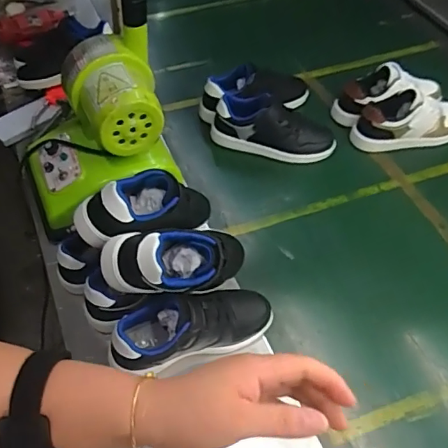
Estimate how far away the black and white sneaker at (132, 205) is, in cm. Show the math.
Opposite edges: (71, 228), (209, 202)
True size across the line of sight ~ 19.1 cm
Size in pixels = sqrt((209 - 71)**2 + (228 - 202)**2) = 140 px
Focal length ~ 480 px
Depth = focal length * true size / size in pixels = 480 * 19.1 / 140 = 65.5 cm
